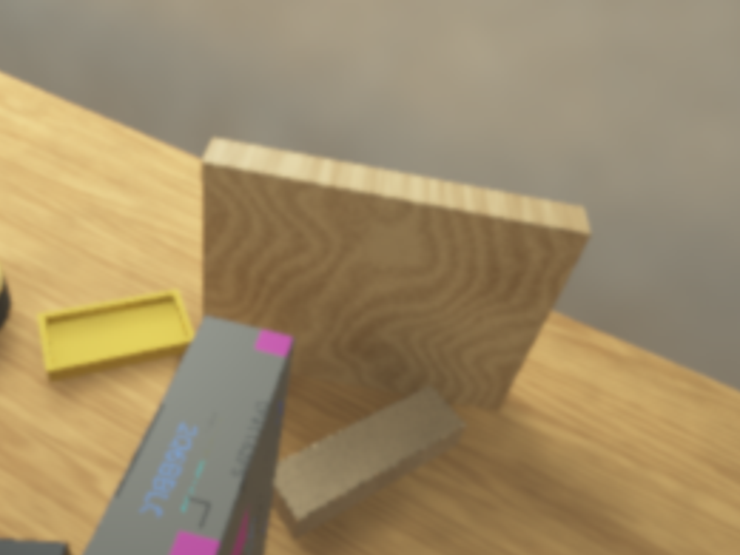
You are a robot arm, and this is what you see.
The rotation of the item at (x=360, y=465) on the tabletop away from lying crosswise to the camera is 37°.
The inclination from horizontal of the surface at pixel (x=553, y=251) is 90°.
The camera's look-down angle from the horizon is 41°.
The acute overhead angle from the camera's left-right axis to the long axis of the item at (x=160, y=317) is 25°.
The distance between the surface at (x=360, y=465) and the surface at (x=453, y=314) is 4in.
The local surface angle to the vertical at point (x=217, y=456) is 90°.
